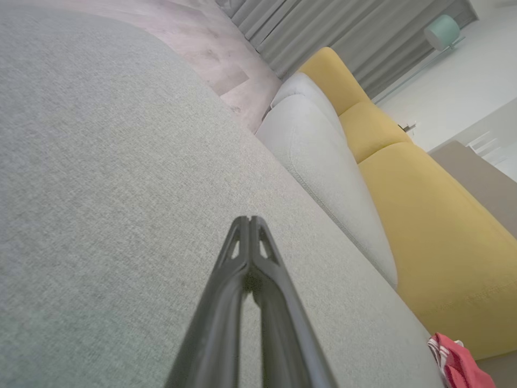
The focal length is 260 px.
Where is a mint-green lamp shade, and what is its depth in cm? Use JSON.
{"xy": [444, 32], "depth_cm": 242.2}
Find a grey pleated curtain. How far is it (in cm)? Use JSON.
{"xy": [335, 37], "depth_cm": 304.7}
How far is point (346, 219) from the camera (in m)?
0.685
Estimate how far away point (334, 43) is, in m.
3.083
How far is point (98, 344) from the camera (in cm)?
12.6
